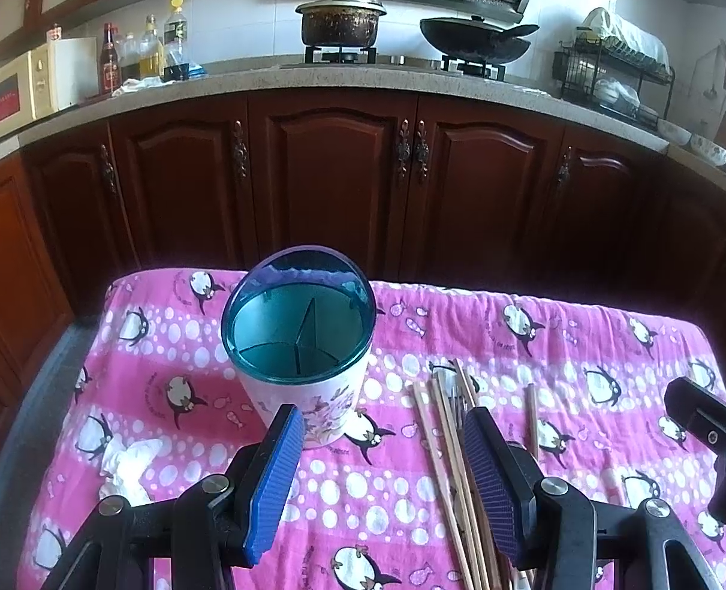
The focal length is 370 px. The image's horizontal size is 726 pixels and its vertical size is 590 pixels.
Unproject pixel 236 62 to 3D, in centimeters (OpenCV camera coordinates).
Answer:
(-47.5, -87.0, 111.9)

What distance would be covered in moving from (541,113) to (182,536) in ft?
3.29

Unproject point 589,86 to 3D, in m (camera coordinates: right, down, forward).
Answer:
(0.814, -0.797, 1.016)

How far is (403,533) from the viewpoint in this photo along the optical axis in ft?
0.82

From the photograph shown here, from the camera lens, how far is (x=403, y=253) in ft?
3.41

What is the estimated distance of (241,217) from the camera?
3.124ft

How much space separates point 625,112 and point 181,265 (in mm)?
1665

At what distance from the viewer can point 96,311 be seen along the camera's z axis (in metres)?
1.11

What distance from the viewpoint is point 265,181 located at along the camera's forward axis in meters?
0.90

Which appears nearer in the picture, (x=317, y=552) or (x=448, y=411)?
(x=317, y=552)

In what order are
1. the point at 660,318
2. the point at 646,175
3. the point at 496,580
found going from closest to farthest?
the point at 496,580 → the point at 660,318 → the point at 646,175

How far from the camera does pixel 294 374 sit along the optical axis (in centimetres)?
28.2

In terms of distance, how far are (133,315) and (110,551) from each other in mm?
426

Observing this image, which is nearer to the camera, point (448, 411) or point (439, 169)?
point (448, 411)

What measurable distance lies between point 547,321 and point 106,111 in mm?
1079

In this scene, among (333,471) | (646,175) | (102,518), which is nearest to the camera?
(102,518)

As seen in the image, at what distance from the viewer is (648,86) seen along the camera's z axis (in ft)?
3.52

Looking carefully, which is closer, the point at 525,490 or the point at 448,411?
the point at 525,490

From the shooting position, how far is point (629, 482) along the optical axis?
26.8cm

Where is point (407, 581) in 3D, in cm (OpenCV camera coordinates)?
(3.1, 21.5, 21.6)

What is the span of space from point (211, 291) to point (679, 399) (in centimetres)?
45.1

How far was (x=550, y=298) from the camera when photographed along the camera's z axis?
1149 mm

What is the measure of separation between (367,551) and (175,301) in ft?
1.15
